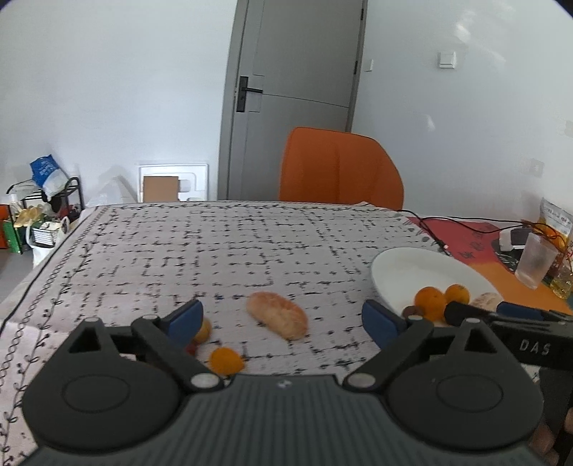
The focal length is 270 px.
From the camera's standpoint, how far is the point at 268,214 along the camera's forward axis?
51.0 centimetres

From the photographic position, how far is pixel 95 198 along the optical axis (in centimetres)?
130.3

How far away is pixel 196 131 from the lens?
4.977ft

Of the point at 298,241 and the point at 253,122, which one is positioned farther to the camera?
the point at 253,122

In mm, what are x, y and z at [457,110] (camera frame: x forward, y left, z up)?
(848, -730, 542)

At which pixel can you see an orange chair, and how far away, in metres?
(339, 170), 0.873 metres

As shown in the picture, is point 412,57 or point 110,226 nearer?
point 110,226

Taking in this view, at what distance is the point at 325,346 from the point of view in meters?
0.241

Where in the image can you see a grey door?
(297,86)

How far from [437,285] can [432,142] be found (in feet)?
3.198

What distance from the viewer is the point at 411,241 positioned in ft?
1.579

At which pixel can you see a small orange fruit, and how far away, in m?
(225, 360), 0.194 m

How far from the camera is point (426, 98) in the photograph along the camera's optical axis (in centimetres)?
101.2

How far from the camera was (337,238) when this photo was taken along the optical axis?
0.442 metres

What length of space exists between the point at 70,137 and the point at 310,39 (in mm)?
1733

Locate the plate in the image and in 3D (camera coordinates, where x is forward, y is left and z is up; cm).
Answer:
(412, 272), at (34.8, -18.3, -4.8)

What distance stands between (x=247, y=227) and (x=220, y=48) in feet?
4.804

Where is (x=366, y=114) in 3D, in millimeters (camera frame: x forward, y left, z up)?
(1525, -533, 799)

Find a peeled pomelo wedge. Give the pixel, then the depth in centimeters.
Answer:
[278, 319], 25.2 centimeters

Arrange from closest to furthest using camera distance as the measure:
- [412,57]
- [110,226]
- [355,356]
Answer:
[355,356] < [110,226] < [412,57]

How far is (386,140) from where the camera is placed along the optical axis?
1364 mm

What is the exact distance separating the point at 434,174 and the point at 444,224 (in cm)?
54.3
